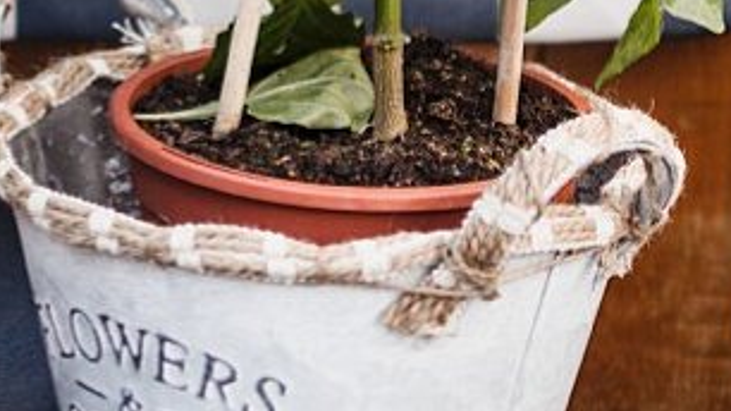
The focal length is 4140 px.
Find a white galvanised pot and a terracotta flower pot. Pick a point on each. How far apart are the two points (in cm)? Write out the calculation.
White galvanised pot: pixel (304, 323), depth ≈ 133.1 cm
Terracotta flower pot: pixel (273, 194), depth ≈ 135.4 cm
Gap in the image plane ≈ 4.0 cm
Depth gap = 135.4 − 133.1 = 2.3 cm
Straight-line distance = √(gap in the image plane² + depth gap²) = √(4.0² + 2.3²) = 4.6 cm
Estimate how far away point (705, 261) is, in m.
1.683
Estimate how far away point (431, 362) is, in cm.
133.9
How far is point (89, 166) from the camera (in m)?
1.481
